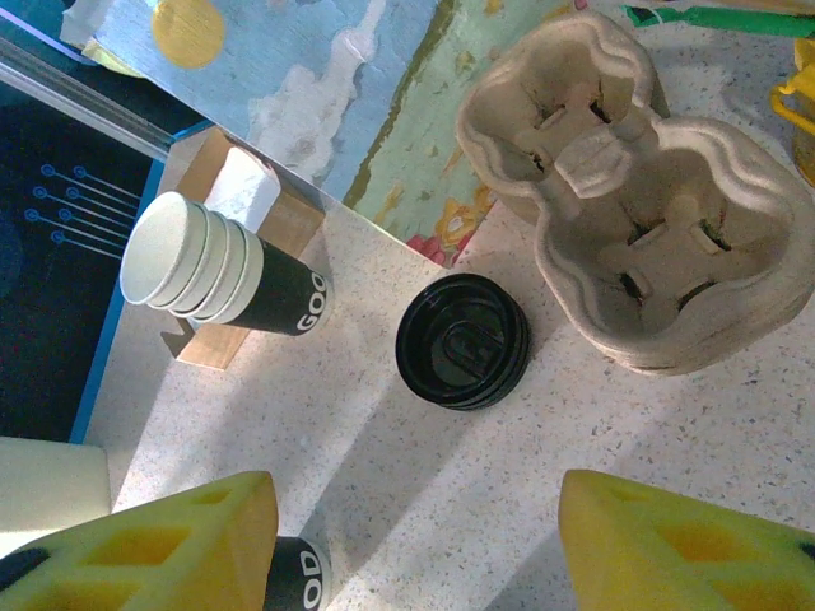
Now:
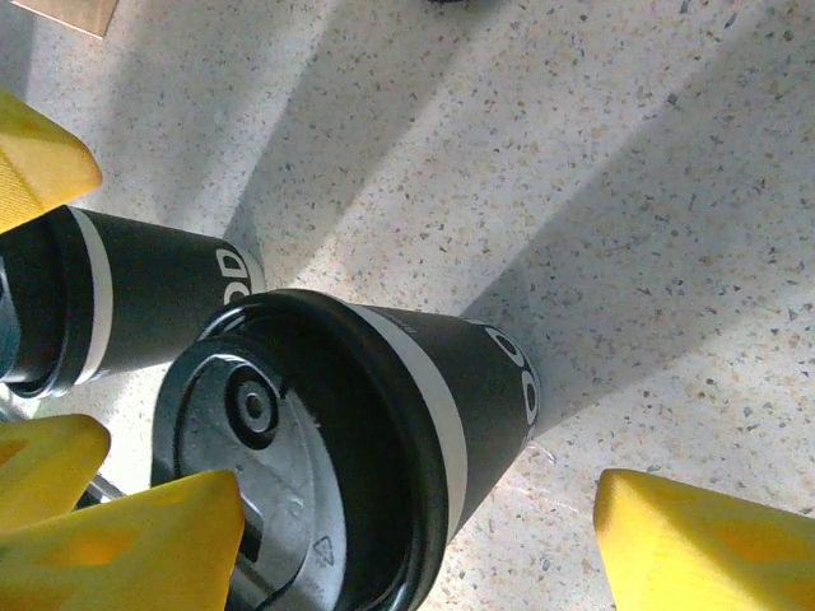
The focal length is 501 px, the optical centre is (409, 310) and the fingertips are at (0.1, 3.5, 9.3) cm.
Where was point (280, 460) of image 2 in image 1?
out of view
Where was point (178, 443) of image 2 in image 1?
out of view
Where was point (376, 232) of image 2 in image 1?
[415, 546]
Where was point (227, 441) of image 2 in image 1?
out of view
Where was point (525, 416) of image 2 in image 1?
out of view
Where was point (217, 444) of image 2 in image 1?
out of view
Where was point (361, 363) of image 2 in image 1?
out of view
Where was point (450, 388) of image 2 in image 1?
out of view
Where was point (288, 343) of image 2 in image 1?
out of view
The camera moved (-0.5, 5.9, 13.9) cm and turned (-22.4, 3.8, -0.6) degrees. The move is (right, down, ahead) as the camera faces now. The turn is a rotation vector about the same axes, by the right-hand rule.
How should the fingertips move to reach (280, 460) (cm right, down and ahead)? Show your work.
Same point in image 1: out of view, so can't triangulate
Depth ≈ 10.5 cm
Right of the camera = (x - centre x) * depth / focal length = (280 - 409) * 10.5 / 501 = -2.7 cm
Down from the camera = (y - centre y) * depth / focal length = (460 - 310) * 10.5 / 501 = 3.1 cm
From the fingertips = (right, down, depth) - fingertips = (-2.7, 3.1, 10.5) - (0.1, 3.5, 9.3) = (-2.8, -0.4, 1.2) cm
Would closing now pinch that exact spot? maybe
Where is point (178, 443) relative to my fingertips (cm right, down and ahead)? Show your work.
Same point in image 1: out of view, so can't triangulate
Depth ≈ 12.6 cm
Right of the camera = (x - centre x) * depth / focal length = (178 - 409) * 12.6 / 501 = -5.8 cm
Down from the camera = (y - centre y) * depth / focal length = (443 - 310) * 12.6 / 501 = 3.3 cm
From the fingertips = (right, down, depth) - fingertips = (-5.8, 3.3, 12.6) - (0.1, 3.5, 9.3) = (-5.9, -0.2, 3.3) cm
Would closing now pinch that exact spot? no
